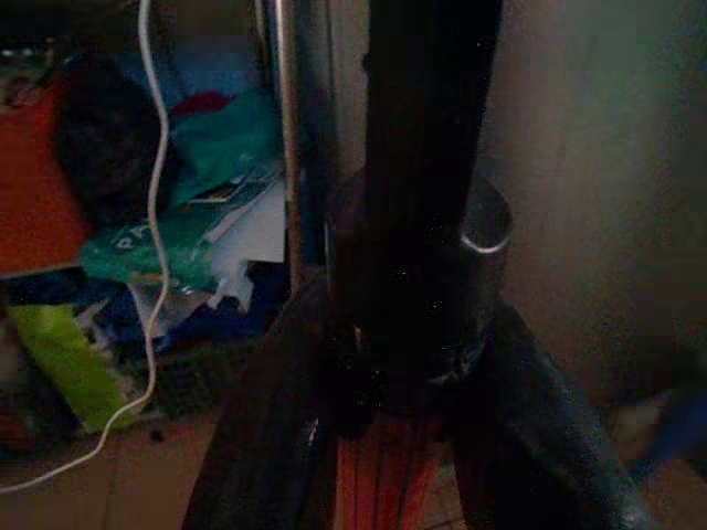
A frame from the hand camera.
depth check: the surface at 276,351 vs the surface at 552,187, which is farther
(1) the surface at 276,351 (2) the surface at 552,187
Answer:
2
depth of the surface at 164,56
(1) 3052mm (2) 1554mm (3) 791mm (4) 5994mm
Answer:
3
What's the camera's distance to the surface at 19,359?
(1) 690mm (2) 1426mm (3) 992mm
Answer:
1
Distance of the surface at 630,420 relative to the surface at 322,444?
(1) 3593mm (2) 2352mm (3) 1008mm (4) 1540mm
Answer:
3
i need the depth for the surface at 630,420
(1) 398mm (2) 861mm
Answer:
2
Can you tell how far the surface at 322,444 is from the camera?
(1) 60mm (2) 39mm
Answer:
1
